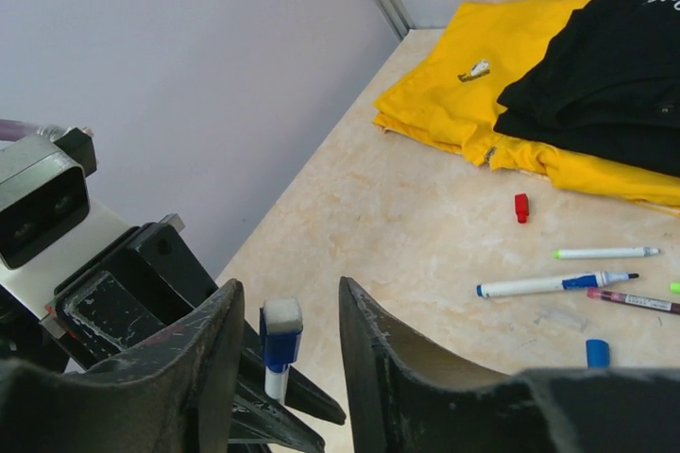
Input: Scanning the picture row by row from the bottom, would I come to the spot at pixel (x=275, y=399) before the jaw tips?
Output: Yes
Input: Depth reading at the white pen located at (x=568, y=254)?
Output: 405 mm
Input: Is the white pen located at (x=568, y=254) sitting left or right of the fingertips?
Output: Right
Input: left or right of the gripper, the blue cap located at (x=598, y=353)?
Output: Right
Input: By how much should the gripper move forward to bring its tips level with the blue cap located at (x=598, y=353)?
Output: 60 mm
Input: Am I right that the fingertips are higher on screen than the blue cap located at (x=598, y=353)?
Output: Yes
